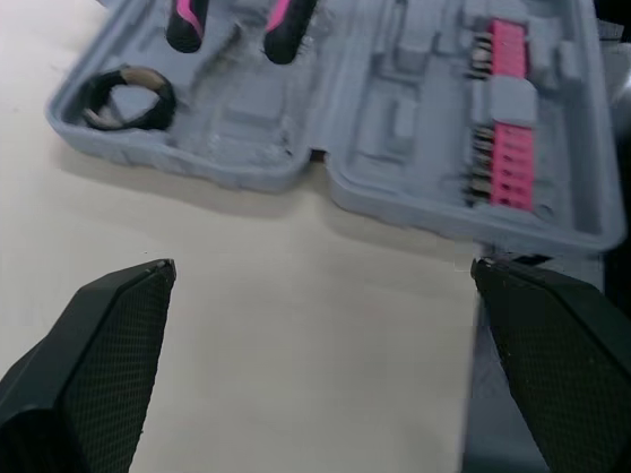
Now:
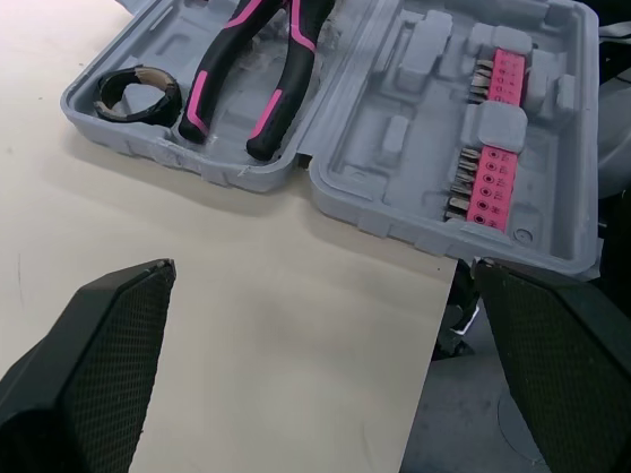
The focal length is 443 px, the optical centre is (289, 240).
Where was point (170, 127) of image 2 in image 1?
[167, 130]
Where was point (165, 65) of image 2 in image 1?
[151, 62]
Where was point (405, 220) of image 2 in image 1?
[431, 209]
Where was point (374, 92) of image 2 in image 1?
[376, 75]
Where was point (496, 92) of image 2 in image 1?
[501, 66]
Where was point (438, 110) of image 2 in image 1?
[443, 89]
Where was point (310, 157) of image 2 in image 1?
[323, 152]
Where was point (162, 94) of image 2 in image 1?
[153, 95]
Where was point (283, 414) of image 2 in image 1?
[333, 425]
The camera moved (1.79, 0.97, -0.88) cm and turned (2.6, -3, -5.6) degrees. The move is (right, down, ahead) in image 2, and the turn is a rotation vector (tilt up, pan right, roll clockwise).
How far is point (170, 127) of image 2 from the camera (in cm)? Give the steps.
In image 1: (167, 130)
Lens distortion: small
With the camera's turn undone = (167, 130) rotated by (-2.6, 3, 5.6) degrees = (203, 142)
Shift in x = 203 - 170 = 33 px
Pixels from centre = 203 - 289 = -86 px
Depth = (focal length × move right - pixels from centre × move ahead) / shift = (443 × 1.79 - (-86) × (-0.88)) / 33 = (792.97 - 75.68) / 33 = 717.29 / 33 = 21.7 cm
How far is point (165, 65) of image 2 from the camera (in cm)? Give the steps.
In image 1: (151, 62)
Lens distortion: small
With the camera's turn undone = (151, 62) rotated by (-2.6, 3, 5.6) degrees = (195, 76)
Shift in x = 195 - 165 = 30 px
Pixels from centre = 195 - 289 = -94 px
Depth = (focal length × move right - pixels from centre × move ahead) / shift = (443 × 1.79 - (-94) × (-0.88)) / 30 = (792.97 - 82.72) / 30 = 710.25 / 30 = 23.7 cm
